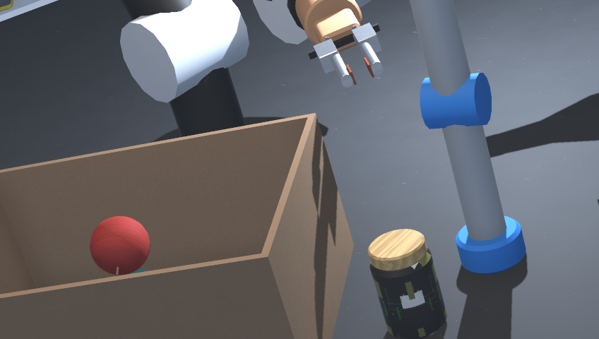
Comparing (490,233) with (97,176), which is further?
(97,176)

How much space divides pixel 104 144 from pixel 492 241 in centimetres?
79.1

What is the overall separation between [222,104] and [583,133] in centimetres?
44.6

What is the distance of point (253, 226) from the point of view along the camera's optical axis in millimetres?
1614

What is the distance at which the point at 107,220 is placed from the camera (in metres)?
1.51

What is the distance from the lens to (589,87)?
1.81 m

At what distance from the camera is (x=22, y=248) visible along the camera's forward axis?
167.8cm

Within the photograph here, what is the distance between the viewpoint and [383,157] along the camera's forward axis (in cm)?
179.4

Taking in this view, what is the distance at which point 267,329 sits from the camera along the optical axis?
1.32 metres

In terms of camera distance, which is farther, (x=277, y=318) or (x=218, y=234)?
(x=218, y=234)

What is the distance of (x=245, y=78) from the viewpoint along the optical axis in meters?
2.17

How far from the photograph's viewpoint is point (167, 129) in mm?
2069

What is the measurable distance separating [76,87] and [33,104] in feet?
0.25

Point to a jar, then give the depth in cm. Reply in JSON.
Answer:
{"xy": [407, 284], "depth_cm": 137.4}

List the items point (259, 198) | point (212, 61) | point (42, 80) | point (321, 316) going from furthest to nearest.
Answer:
point (42, 80)
point (212, 61)
point (259, 198)
point (321, 316)

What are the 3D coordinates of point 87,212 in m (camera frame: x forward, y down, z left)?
(1.640, 0.049, 0.246)

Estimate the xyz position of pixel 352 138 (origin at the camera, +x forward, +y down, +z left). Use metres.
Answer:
(1.872, -0.042, -0.070)

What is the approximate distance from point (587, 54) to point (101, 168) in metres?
0.70
